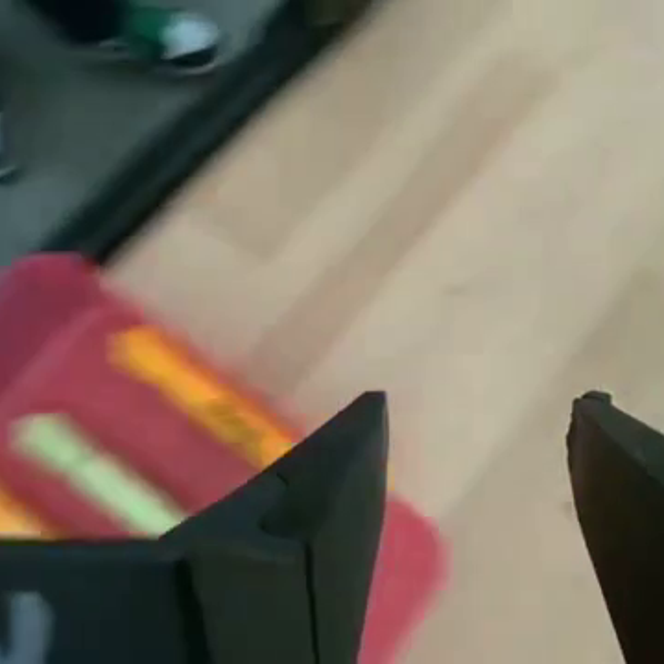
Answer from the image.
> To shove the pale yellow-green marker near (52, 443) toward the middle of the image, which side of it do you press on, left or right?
left
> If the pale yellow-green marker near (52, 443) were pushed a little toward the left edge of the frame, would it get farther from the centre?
yes
